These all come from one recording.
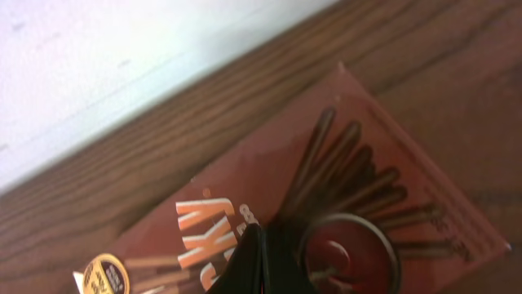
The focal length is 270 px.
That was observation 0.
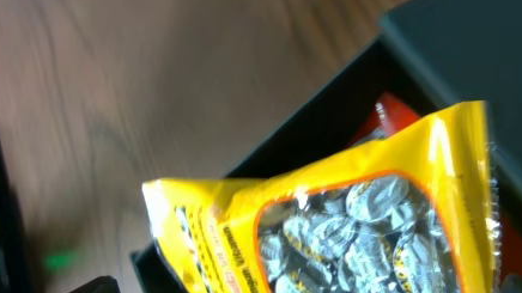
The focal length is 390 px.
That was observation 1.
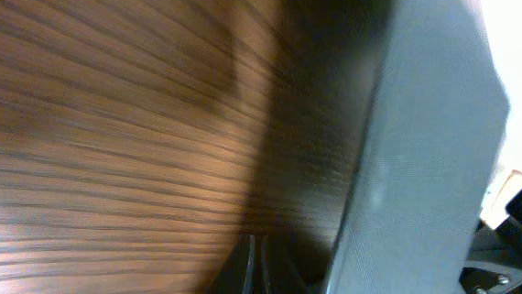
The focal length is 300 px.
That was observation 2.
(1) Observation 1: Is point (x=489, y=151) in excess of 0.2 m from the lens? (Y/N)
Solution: N.
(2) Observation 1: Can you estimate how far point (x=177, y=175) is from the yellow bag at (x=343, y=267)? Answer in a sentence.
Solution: In the real scene, the yellow bag at (x=343, y=267) and point (x=177, y=175) are separated by 0.208 m, point to point.
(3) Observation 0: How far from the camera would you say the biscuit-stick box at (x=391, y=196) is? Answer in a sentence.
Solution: The camera's distance to the biscuit-stick box at (x=391, y=196) comes out to 0.101 m.
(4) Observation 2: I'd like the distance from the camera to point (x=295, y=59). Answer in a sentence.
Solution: The estimated depth of point (x=295, y=59) from the camera is 0.144 m.
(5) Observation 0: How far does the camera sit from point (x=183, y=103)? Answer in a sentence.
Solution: The estimated depth of point (x=183, y=103) from the camera is 0.140 m.
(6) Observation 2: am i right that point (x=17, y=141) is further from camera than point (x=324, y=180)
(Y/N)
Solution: N.
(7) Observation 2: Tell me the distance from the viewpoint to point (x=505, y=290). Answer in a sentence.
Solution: The camera's distance to point (x=505, y=290) comes out to 0.252 m.
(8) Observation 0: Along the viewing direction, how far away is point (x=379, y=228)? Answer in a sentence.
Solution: Looking through the camera, point (x=379, y=228) is about 0.100 m away.
